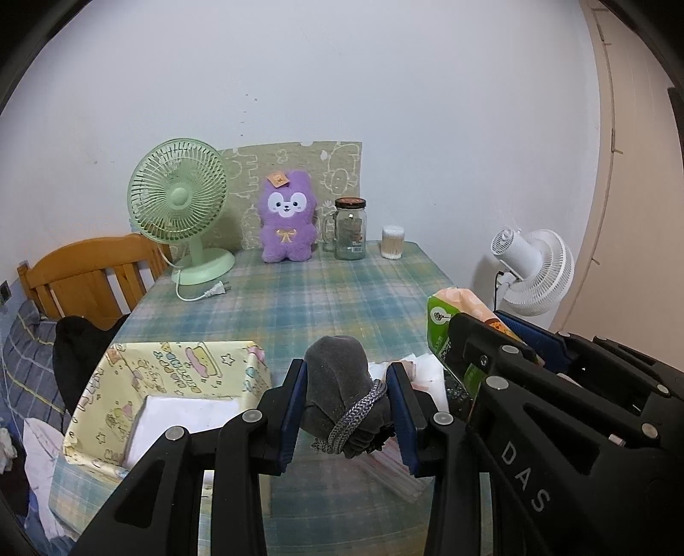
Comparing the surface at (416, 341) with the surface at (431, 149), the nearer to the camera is the surface at (416, 341).
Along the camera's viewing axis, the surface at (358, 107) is 53.2cm out.
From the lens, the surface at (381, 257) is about 64.7cm away.
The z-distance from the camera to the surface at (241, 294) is 49.6cm.
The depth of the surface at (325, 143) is 57.7cm.
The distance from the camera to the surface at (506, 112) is 55.4cm.
